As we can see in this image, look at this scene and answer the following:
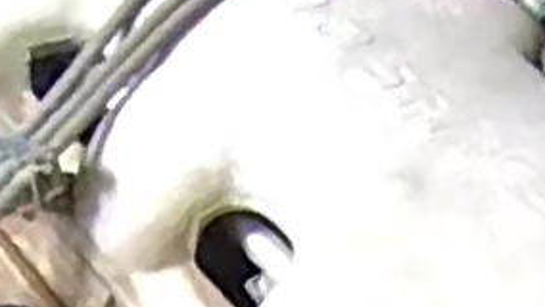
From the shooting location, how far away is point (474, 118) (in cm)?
49.4

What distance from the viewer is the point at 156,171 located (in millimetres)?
505

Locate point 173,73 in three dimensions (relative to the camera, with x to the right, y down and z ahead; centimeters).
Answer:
(-4.1, -3.3, 51.7)

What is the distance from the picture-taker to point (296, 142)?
0.495m

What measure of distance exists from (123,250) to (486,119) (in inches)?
6.22

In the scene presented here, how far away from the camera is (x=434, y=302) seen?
0.441 m

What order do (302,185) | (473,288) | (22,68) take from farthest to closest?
(22,68) → (302,185) → (473,288)

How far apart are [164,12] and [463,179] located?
6.08 inches

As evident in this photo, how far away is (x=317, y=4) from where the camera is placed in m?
0.545

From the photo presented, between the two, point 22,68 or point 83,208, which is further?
point 22,68

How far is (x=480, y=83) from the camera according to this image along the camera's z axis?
19.73 inches

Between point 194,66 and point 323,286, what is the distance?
112 mm

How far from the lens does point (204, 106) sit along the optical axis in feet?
1.665

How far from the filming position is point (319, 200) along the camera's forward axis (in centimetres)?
48.7

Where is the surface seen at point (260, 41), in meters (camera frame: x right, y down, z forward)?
(-0.005, -0.047, 0.519)

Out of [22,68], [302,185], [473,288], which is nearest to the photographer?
[473,288]

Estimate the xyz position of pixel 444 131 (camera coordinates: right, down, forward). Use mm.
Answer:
(69, -9, 492)

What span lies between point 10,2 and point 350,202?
213mm

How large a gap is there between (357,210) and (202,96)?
83 millimetres

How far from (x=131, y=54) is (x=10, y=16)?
0.320 ft

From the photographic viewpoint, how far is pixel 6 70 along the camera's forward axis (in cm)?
58.7

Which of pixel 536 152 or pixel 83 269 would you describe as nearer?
pixel 536 152
